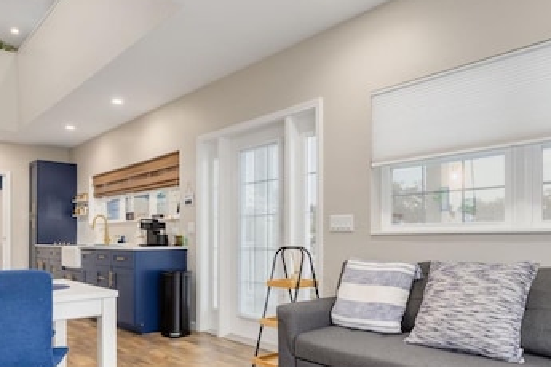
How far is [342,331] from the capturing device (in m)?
2.64

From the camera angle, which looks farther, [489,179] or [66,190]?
[66,190]

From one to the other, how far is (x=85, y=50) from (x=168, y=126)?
1.20m

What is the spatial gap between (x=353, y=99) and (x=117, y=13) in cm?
226

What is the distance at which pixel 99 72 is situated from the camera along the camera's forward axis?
14.7 feet

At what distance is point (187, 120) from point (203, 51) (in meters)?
1.19

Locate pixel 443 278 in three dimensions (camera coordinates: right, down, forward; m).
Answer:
(0.95, 0.55, 2.46)

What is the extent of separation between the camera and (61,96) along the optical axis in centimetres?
526

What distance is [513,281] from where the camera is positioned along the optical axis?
2.22 m

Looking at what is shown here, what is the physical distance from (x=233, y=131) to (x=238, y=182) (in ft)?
1.71

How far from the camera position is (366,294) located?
2.72 m

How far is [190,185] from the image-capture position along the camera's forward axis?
196 inches

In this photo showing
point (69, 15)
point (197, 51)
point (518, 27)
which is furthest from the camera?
point (69, 15)

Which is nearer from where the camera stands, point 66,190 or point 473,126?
point 473,126

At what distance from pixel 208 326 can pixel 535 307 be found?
3.39 metres

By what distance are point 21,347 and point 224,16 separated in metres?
2.67

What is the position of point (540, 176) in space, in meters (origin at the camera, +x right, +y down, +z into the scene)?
(1.51, -0.03, 2.55)

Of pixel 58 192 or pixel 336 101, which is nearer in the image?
pixel 336 101

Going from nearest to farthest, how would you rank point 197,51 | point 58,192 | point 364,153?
1. point 364,153
2. point 197,51
3. point 58,192

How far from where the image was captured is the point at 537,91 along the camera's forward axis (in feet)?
8.33

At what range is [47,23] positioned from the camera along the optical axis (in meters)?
5.61

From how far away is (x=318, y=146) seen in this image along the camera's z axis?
360 cm

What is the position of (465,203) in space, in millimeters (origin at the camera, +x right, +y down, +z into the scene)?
(1221, 140, 2848)
